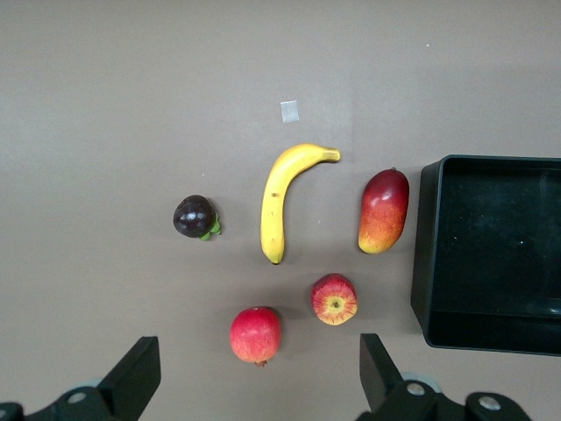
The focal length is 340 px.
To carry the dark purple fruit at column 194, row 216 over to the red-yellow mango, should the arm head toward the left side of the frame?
No.
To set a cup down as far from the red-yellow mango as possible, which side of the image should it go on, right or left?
Left.
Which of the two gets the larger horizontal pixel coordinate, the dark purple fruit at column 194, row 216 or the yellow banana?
The yellow banana.
